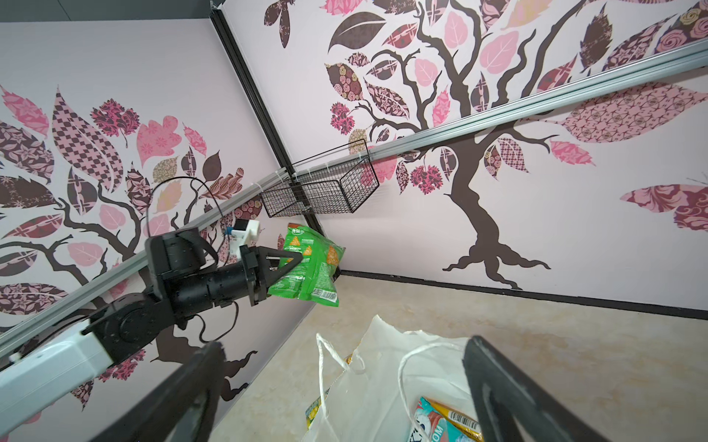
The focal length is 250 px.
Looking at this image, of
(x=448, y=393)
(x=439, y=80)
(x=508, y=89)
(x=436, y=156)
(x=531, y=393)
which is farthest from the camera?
(x=436, y=156)

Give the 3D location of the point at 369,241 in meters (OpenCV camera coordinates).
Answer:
(0.092, 0.108, 0.892)

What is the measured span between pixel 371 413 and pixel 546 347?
386 mm

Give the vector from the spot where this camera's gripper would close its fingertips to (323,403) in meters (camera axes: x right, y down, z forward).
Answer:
(-0.023, 0.162, 0.196)

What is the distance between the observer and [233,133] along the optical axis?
31.67 inches

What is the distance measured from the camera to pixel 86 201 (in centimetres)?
55.1

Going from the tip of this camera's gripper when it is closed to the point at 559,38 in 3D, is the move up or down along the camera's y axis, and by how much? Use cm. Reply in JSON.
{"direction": "up", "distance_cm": 31.6}

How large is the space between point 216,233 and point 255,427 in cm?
48.0

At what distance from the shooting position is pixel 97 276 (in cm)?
55.5

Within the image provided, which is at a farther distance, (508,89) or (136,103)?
(136,103)

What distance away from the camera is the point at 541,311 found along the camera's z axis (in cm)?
55.4

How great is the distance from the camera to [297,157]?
2.910 ft

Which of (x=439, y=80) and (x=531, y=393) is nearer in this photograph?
(x=531, y=393)

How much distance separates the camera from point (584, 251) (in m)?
0.535

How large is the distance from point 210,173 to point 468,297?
2.644 feet

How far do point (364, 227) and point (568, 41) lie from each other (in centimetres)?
63.9

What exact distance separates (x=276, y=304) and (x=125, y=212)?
19.62 inches

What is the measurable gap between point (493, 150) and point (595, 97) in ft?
0.558

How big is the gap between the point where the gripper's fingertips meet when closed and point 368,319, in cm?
70.2

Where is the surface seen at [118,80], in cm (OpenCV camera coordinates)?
(-55.0, -29.6, 60.5)

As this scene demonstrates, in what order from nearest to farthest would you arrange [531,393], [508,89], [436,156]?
1. [531,393]
2. [508,89]
3. [436,156]

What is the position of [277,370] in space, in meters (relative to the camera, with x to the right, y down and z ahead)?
(-0.190, 0.434, 0.713)

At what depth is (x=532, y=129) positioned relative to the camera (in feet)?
1.614

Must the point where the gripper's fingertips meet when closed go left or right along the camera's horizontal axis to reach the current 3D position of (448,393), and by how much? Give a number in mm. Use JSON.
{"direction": "right", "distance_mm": 163}

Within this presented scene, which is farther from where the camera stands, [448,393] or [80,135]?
[80,135]

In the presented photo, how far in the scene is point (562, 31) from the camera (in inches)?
15.93

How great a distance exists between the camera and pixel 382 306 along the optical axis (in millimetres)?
765
